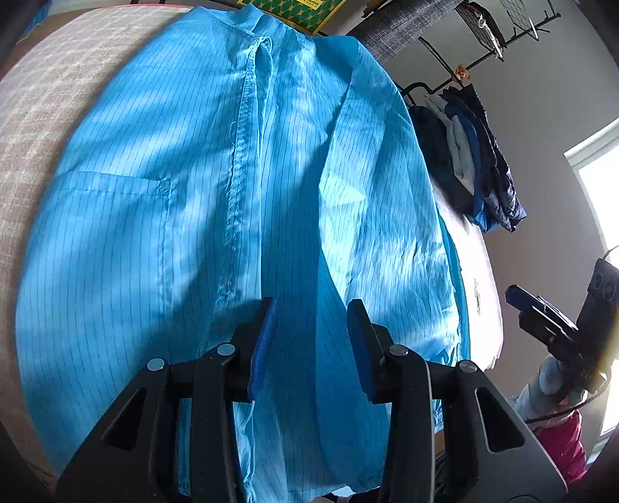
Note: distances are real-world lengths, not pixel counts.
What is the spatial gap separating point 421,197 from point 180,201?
0.264 meters

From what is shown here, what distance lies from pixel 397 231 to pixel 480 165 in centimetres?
30.6

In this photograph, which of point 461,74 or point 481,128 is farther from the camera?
point 461,74

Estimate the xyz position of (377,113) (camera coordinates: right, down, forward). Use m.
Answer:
(0.108, -0.208, 0.327)

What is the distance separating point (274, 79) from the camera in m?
0.233

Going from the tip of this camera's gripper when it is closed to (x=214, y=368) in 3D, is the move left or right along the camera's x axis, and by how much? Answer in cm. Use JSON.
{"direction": "left", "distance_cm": 3.1}

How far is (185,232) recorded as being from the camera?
122mm

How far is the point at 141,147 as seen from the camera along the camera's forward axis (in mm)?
118

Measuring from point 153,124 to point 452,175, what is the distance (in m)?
0.492

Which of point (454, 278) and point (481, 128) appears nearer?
point (454, 278)

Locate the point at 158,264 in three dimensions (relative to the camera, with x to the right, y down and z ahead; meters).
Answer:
(-0.080, 0.011, 0.108)

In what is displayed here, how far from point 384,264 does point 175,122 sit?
0.213 meters

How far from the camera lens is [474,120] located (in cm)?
36.5

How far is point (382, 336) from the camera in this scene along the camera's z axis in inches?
3.56

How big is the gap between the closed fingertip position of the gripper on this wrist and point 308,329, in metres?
0.024

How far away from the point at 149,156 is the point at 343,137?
20.4cm

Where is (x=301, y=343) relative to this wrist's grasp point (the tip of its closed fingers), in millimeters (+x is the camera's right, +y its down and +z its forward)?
(-5, 27, 8)

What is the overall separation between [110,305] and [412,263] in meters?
0.250

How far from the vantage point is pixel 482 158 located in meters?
0.356

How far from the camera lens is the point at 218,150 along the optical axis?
0.149 meters

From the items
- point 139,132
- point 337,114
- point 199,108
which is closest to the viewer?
point 139,132

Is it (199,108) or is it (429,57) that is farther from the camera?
(429,57)

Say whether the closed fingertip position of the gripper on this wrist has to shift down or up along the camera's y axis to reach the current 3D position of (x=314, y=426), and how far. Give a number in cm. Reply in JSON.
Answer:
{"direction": "down", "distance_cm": 8.0}

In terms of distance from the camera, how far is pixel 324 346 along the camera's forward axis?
141 mm

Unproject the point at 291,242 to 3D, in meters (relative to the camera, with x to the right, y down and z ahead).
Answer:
(-0.012, -0.001, 0.162)

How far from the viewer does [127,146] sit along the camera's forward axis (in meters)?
0.111

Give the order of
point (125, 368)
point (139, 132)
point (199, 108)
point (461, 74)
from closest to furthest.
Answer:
point (125, 368) → point (139, 132) → point (199, 108) → point (461, 74)
